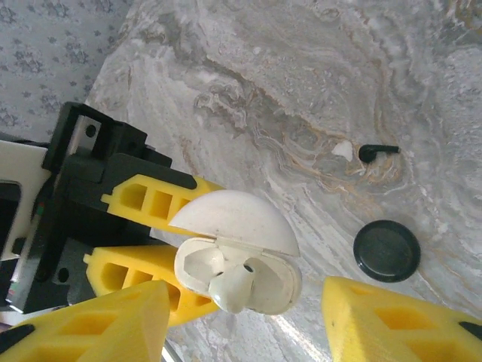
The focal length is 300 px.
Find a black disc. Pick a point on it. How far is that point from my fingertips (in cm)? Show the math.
Where the fingertips would meet: at (245, 292), depth ≈ 9.3 cm
Black disc: at (386, 250), depth ≈ 22.9 cm
Forward = object depth - fingertip depth = 22.9 - 9.3 = 13.6 cm
Right of the fingertips ≈ 11.3 cm
Down from the fingertips ≈ 1.9 cm
Straight-line distance = √(forward² + right² + down²) = √(13.6² + 11.3² + 1.9²) = 17.8 cm
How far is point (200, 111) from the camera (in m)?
0.404
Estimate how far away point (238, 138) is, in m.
0.358
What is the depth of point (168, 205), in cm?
12.9
